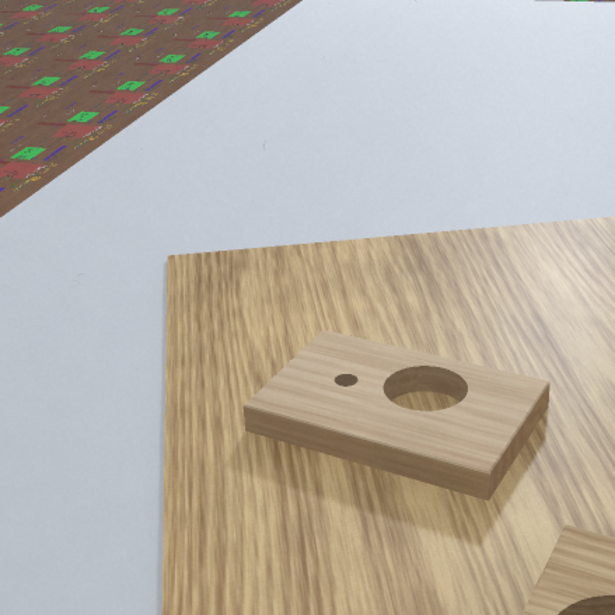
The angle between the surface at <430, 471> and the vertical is 0°.
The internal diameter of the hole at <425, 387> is 3 cm.
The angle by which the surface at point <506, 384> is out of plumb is 90°.
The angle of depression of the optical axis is 28°.
